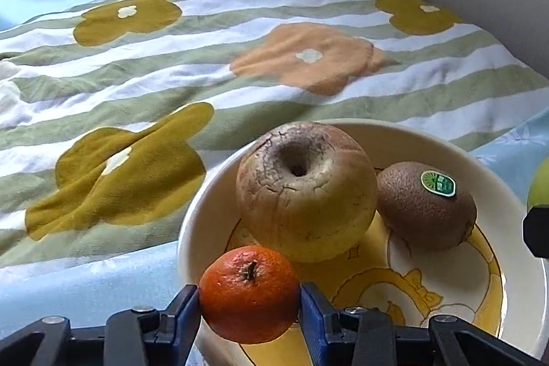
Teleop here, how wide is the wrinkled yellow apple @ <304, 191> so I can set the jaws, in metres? Close to 0.070 metres.
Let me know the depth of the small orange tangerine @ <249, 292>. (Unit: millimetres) 137 millimetres from the camera.
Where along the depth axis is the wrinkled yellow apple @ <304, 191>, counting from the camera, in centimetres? Around 18.5 centimetres.
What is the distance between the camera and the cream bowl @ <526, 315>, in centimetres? Depth: 17.3 centimetres.
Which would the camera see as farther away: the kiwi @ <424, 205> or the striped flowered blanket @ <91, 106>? The striped flowered blanket, it's more distant.
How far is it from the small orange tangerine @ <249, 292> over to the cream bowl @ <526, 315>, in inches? The distance is about 6.0 inches.
